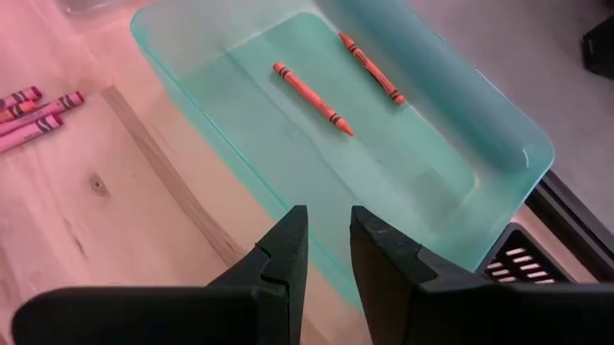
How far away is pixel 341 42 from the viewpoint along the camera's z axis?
0.303m

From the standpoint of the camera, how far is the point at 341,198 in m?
0.247

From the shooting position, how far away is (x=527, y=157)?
23.5 cm

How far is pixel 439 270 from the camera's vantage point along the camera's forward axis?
6.4 centimetres

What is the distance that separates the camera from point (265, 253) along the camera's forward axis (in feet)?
0.231

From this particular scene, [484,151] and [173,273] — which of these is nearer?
[173,273]

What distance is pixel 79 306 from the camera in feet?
0.108

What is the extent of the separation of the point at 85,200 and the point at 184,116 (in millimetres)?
90

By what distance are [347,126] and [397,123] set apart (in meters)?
0.053

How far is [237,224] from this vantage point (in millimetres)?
224

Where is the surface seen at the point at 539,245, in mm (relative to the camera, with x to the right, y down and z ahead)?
(157, 51, 206)

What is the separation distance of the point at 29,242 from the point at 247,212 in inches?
5.36

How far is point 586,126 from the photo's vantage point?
5.172 feet

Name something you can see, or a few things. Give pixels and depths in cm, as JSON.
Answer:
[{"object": "teal tray", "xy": [499, 126], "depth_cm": 24.6}]

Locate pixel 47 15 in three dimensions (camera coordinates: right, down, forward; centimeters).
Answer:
(-21.0, -12.6, 25.1)

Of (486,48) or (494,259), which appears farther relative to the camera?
(486,48)

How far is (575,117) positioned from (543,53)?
1.325 ft

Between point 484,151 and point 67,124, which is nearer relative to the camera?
point 67,124
